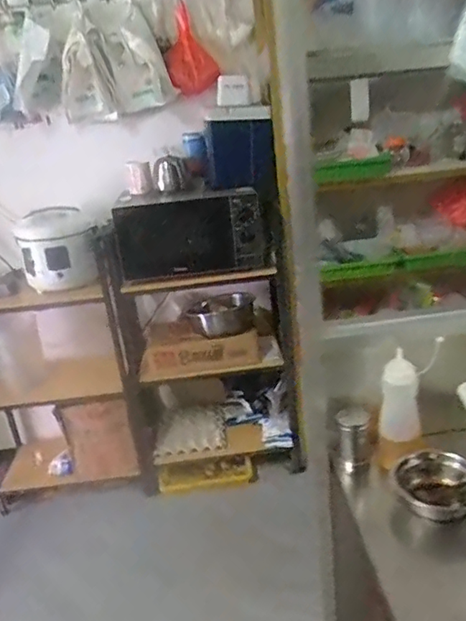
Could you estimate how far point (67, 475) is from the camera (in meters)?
2.159

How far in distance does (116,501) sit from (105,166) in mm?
1310

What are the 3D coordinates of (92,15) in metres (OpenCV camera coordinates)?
(-0.438, -0.923, 1.704)

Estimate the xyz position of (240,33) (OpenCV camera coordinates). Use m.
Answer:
(0.025, -0.888, 1.734)

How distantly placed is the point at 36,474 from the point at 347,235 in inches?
61.46

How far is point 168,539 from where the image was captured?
2198 millimetres

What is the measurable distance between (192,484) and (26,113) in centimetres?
149.6

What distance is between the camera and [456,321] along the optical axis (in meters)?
1.049

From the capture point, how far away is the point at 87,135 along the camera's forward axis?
6.250 feet

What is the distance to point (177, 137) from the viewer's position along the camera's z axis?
1785 mm

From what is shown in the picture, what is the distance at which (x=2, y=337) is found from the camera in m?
2.101

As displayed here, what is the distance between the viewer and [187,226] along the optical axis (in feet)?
6.363

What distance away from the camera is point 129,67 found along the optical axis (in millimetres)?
1722

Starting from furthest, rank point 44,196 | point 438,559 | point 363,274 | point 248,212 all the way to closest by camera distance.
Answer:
point 44,196
point 248,212
point 363,274
point 438,559

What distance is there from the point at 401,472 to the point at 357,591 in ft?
1.413

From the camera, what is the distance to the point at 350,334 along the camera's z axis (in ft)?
3.502

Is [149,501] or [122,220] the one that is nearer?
[122,220]

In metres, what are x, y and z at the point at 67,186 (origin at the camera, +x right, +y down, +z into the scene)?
(-0.598, -0.451, 1.987)

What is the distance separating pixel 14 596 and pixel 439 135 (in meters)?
1.890

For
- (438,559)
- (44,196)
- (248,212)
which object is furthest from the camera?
(44,196)

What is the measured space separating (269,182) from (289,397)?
0.870m

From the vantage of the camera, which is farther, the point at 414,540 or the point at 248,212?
the point at 248,212

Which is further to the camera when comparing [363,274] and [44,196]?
[44,196]
